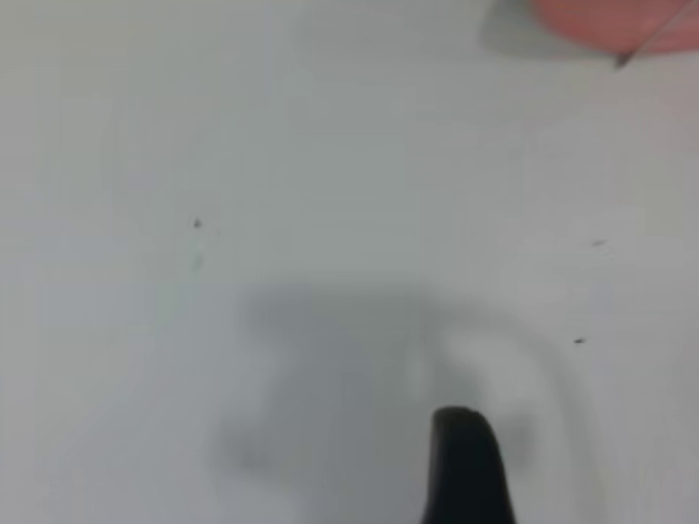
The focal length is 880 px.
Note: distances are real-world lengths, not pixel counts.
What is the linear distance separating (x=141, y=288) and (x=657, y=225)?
28.1 cm

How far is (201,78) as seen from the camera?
497 mm

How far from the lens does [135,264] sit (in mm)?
495

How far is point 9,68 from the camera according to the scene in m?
0.507

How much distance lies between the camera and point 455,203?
481mm

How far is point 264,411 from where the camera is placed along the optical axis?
1.588ft

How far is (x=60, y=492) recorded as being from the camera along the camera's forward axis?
49.1 cm

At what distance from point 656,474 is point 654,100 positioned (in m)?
0.195

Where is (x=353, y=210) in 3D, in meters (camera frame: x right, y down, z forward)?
(0.002, -0.028, 0.486)

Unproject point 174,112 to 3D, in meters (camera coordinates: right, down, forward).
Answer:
(-0.098, -0.084, 0.497)

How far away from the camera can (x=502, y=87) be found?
0.482 metres

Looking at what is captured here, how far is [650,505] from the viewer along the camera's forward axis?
1.522 feet

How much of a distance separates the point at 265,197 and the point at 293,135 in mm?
38

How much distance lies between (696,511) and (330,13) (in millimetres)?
326

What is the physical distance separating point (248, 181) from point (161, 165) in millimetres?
51

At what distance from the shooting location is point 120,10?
1.648ft

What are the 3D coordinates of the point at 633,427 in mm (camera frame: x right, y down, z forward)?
(147, 86, 467)

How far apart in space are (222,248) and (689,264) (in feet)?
0.814
